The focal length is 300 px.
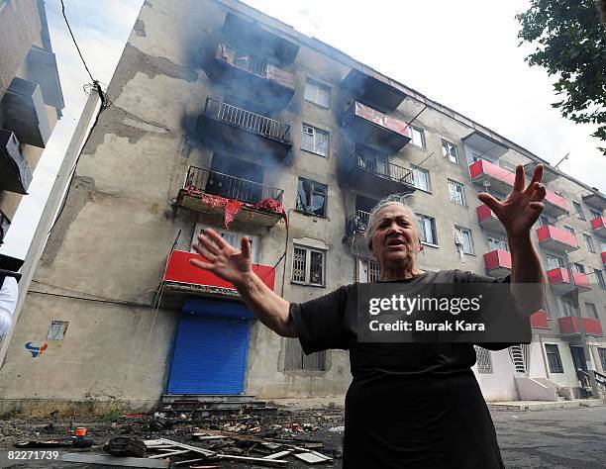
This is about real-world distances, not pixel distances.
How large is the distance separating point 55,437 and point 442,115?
78.4 ft

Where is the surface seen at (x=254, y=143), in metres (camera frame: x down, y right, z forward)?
(-3.81, -2.02, 12.46)

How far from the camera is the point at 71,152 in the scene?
22.9 ft

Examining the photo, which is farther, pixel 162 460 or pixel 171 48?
pixel 171 48

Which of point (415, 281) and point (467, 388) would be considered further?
point (415, 281)

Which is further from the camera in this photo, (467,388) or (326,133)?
(326,133)

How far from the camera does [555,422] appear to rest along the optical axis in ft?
26.0

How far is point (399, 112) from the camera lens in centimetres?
1855

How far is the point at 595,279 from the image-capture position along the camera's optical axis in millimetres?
22547

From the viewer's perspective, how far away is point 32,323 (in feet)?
25.6

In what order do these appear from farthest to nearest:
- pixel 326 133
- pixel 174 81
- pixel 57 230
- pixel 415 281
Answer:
pixel 326 133 > pixel 174 81 > pixel 57 230 > pixel 415 281

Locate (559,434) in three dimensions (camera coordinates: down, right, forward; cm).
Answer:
(399, 512, 590)

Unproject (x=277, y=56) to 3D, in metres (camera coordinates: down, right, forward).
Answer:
(-8.98, -1.28, 14.97)

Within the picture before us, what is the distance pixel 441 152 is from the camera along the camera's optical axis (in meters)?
18.9

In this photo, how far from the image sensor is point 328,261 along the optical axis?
12430 mm

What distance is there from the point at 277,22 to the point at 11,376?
58.7ft

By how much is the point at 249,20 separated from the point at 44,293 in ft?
46.7

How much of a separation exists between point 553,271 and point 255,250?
19.7 metres

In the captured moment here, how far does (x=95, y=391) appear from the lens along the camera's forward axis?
310 inches

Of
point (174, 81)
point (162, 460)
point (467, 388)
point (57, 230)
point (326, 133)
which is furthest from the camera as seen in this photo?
point (326, 133)

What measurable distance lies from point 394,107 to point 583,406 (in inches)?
698

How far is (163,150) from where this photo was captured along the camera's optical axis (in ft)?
36.2

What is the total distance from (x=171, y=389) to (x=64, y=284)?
4.25 metres
